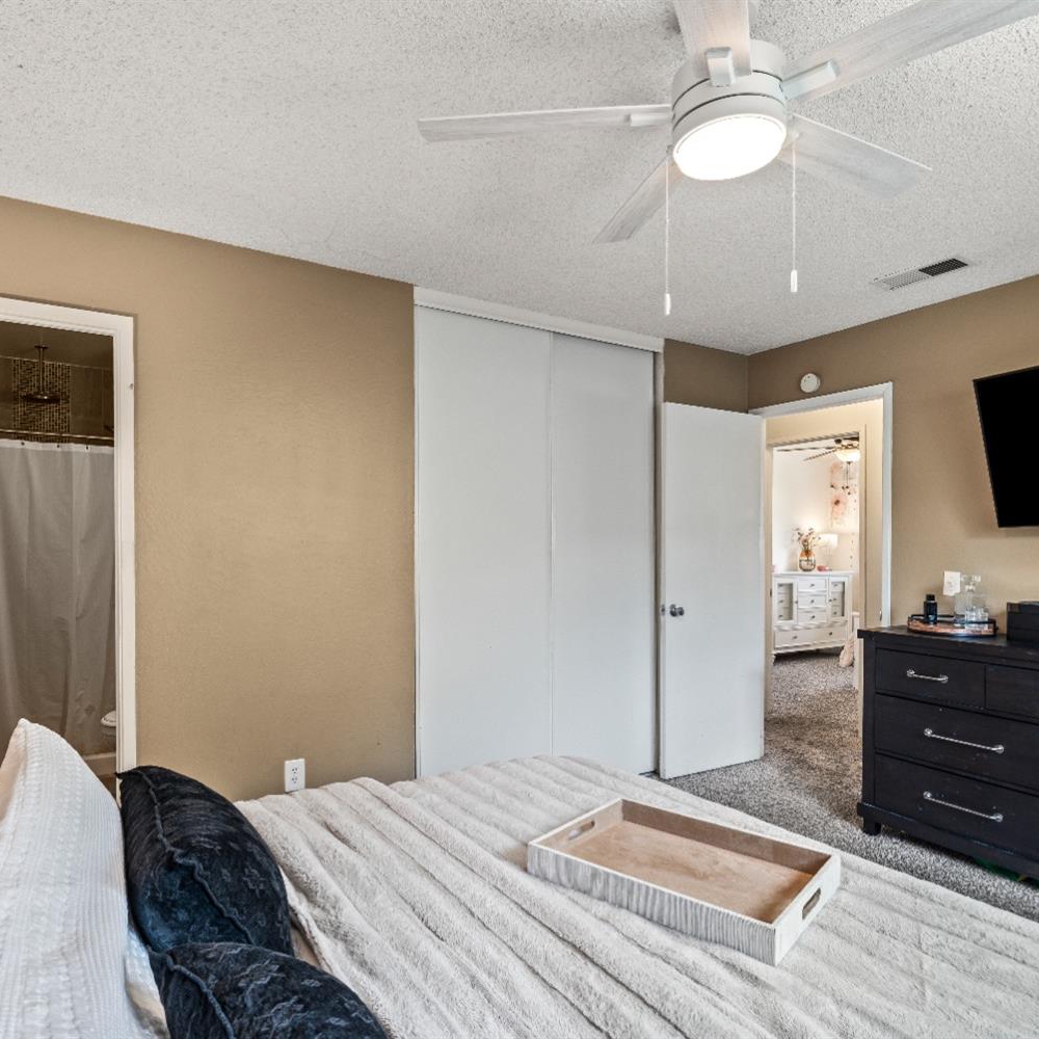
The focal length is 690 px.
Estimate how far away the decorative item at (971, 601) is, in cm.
308.0
